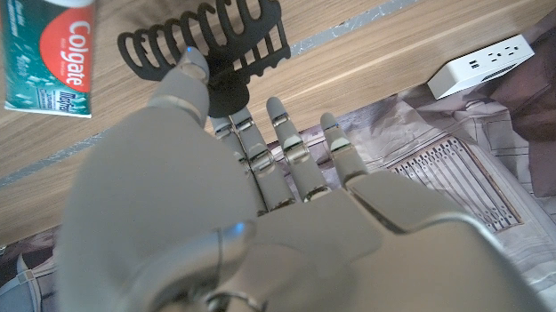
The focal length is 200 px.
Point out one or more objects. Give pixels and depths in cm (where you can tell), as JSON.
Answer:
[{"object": "white power strip", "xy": [482, 60], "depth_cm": 39.5}, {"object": "hair clip", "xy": [216, 44]}]

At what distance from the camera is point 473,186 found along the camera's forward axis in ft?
1.27

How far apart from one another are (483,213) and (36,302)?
3.513 ft

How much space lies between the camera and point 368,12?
0.23 m

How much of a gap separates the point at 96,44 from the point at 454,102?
2.034 feet

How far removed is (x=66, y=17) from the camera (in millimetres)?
110

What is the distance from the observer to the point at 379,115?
494 mm

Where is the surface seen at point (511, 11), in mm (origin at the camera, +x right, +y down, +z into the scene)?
(356, -203, 317)

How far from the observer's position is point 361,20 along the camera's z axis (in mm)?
233

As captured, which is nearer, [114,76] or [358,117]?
[114,76]

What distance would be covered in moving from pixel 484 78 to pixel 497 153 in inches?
5.78

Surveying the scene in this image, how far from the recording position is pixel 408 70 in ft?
1.27

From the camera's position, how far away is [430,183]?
0.42 meters

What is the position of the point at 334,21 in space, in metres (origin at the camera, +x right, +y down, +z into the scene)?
(0.062, -0.135, 0.222)

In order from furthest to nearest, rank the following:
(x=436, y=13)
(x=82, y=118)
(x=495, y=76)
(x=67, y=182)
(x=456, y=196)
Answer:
(x=495, y=76) → (x=456, y=196) → (x=67, y=182) → (x=436, y=13) → (x=82, y=118)

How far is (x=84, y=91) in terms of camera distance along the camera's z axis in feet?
0.58

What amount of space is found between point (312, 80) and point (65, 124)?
323 millimetres
